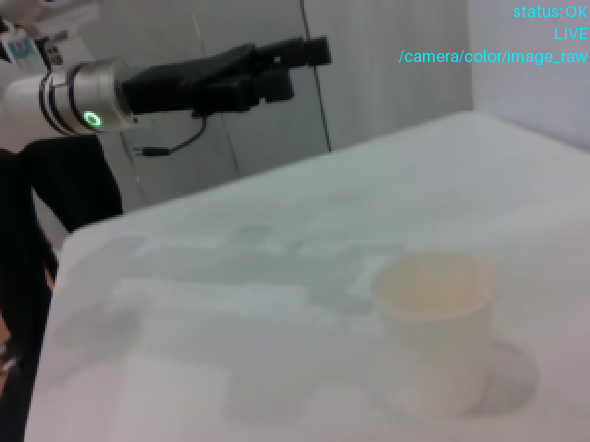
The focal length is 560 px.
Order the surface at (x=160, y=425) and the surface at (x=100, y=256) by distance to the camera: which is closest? surface at (x=160, y=425)
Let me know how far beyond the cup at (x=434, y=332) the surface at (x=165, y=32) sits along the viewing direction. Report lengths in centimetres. 166.6
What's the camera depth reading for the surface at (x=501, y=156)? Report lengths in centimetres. 68.0
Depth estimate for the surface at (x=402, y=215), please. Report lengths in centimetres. 59.9
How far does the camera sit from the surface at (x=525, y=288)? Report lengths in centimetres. 45.3
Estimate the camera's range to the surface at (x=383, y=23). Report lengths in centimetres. 152.6
